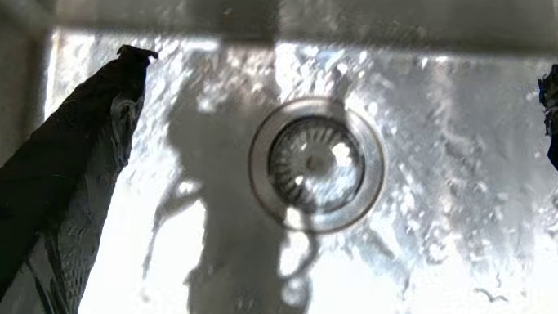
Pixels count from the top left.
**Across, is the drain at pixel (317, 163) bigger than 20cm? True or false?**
false

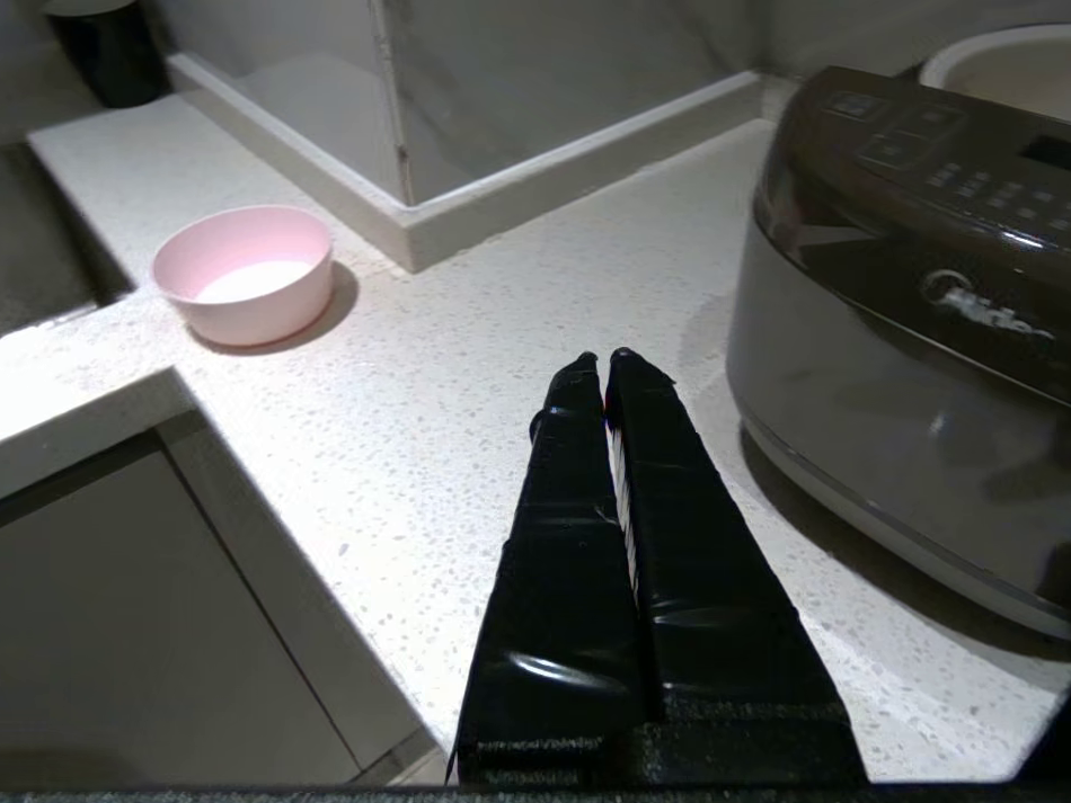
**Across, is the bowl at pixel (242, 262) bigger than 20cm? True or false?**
false

